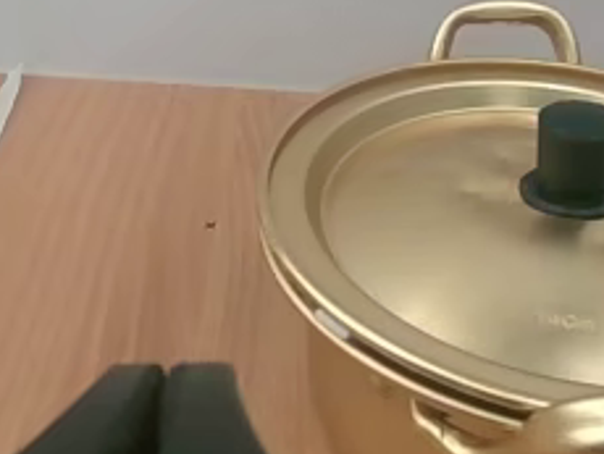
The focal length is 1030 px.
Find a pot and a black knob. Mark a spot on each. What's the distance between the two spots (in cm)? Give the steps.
Pot: at (581, 292), depth ≈ 25.3 cm
Black knob: at (581, 135), depth ≈ 26.8 cm
Difference in the image plane ≈ 4.0 cm
Depth difference = 26.8 - 25.3 = 1.5 cm
Total distance = √(difference in the image plane² + depth difference²) = √(4.0² + 1.5²) = 4.3 cm
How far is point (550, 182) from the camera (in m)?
0.277
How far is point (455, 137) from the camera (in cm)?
31.9
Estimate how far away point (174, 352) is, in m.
0.336
